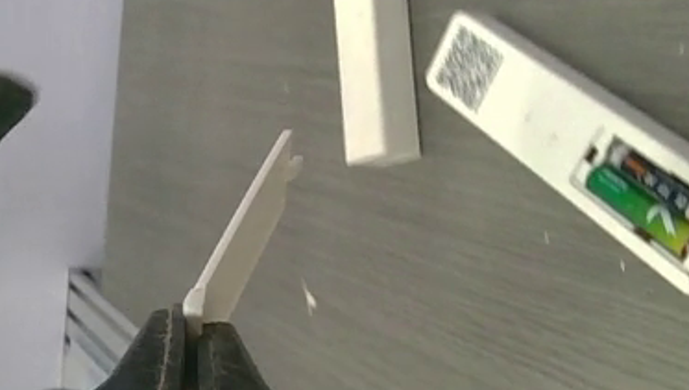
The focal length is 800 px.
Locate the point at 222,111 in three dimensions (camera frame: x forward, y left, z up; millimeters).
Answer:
(547, 85, 57)

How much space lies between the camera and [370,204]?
426mm

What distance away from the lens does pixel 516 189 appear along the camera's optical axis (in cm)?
35.4

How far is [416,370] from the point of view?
39.8cm

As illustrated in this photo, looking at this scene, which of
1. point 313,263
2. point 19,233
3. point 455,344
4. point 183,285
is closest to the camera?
point 455,344

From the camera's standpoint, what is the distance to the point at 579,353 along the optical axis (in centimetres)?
32.8

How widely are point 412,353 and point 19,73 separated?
1.646 ft

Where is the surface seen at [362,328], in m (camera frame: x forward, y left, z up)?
(0.430, -0.008, -0.071)

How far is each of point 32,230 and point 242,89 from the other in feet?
1.145

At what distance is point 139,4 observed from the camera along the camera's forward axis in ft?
2.165

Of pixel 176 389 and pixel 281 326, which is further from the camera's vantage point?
pixel 281 326

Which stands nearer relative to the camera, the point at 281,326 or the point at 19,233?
the point at 281,326

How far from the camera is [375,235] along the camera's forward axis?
42.2 centimetres

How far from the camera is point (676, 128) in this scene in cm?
30.0

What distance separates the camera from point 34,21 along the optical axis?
715mm

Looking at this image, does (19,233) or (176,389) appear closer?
(176,389)

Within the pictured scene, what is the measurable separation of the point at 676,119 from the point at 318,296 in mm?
223

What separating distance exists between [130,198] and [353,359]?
12.52 inches

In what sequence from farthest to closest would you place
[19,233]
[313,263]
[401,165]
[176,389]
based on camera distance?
[19,233]
[313,263]
[401,165]
[176,389]

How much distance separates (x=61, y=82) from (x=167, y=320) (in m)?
0.669

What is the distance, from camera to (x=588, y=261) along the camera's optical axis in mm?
326

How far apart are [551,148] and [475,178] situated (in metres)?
0.060

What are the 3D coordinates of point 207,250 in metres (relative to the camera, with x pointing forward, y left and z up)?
(0.566, 0.099, -0.040)
